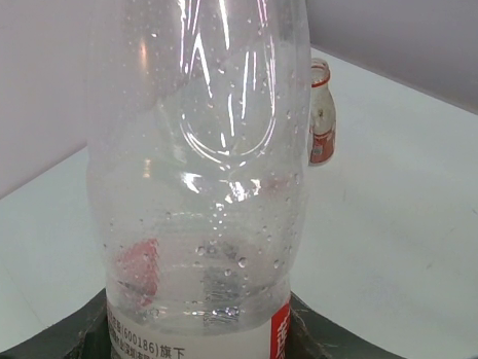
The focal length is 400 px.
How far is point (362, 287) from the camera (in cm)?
46.8
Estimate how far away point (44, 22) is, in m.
0.566
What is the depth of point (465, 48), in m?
0.623
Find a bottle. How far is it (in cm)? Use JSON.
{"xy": [322, 109], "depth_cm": 52.2}
